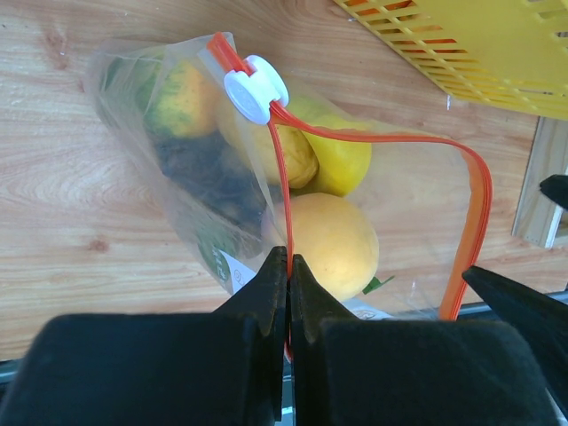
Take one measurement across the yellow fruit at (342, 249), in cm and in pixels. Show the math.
True span ≈ 7.3 cm
Opposite edges: (300, 196), (368, 282)
Apparent span = √((368 − 300)² + (282 − 196)²) = 110 px
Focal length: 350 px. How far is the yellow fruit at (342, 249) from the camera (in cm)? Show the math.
Depth = focal length × true span / apparent span = 350 × 7.3 / 110 = 23.2 cm
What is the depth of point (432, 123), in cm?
41.7
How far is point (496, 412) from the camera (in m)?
0.03
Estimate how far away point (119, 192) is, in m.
0.32
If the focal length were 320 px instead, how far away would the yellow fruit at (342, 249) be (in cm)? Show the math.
Depth = focal length × true span / apparent span = 320 × 7.3 / 110 = 21.2 cm
